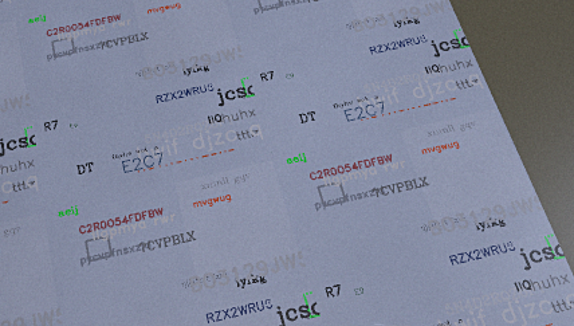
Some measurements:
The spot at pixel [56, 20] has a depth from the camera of 241 mm.
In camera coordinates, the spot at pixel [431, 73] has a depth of 242 mm.
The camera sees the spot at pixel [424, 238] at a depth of 220 mm.
